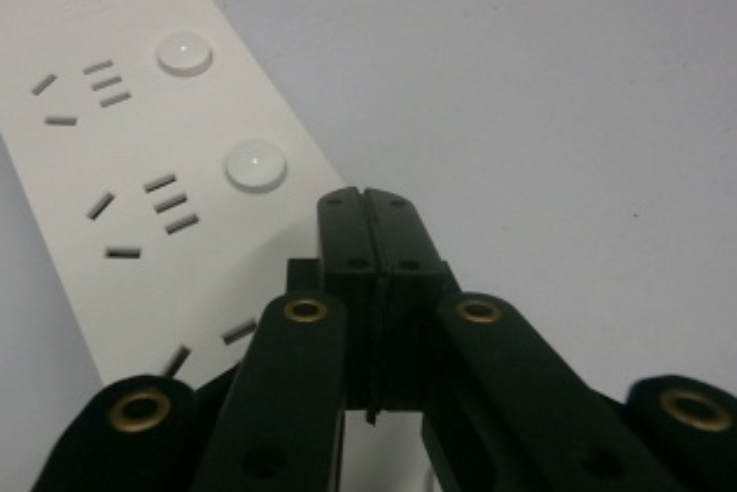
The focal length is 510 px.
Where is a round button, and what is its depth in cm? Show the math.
Location: (253, 162)
Edges: (225, 166), (285, 166)
Size in pixels = 285 - 225 = 60 px
Actual size ≈ 1.5 cm
Depth = focal length × actual size / size in pixels = 510 × 1.5 / 60 = 12.8 cm
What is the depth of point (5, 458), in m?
0.12
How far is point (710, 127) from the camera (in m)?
0.19
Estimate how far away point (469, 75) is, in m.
0.19
